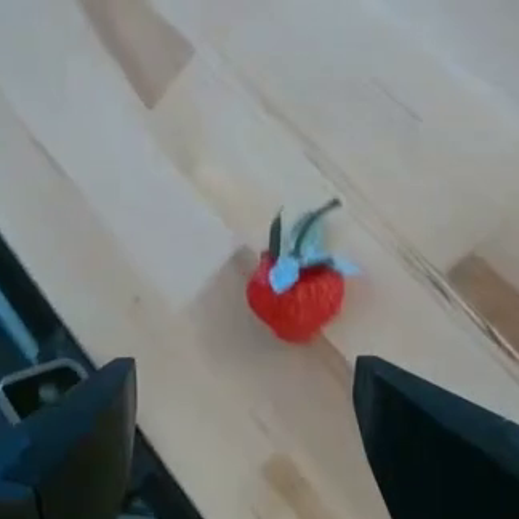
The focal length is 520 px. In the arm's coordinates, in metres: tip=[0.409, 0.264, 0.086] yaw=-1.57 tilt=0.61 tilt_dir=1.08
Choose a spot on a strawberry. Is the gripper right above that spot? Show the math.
Strawberry: at (297, 295)
Spot straight below the gripper: (366, 320)
Offset right in the image ≈ -0.016 m
Offset up in the image ≈ 0.011 m
Image right, in the arm's axes = (cos(yaw), sin(yaw)) = (cos(-1.57), sin(-1.57)) = (0.001, -1.000)
Image up, in the arm's axes = (-sin(yaw), cos(yaw)) = (1.000, 0.001)
Move = offset right · image right + offset up · image up = -0.016 · (0.001, -1.000) + 0.011 · (1.000, 0.001) = (0.011, 0.016) m
Goal = tip + move = (0.409, 0.264) + (0.011, 0.016) = (0.420, 0.280) m
Distance to move = √(0.011² + 0.016²) = 0.019 m
Lined up (within 0.02 m)? 0.019 < 0.02, so yes
